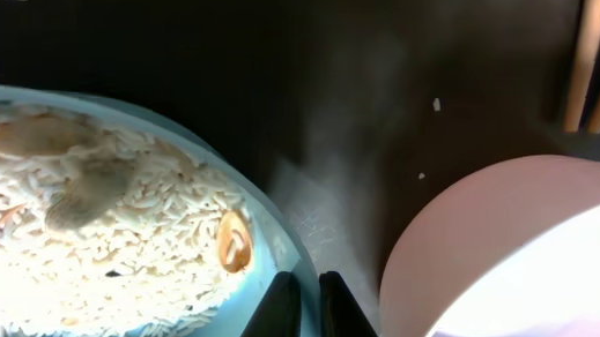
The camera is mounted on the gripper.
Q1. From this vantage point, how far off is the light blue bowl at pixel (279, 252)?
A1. About 4.2 in from the camera.

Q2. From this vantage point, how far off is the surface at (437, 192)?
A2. About 5.0 in from the camera.

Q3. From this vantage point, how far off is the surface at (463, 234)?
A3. About 3.8 in from the camera.

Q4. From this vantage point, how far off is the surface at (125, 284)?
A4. About 4.6 in from the camera.

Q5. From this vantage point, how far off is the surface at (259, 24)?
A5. About 3.8 in from the camera.

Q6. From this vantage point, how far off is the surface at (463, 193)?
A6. About 4.5 in from the camera.

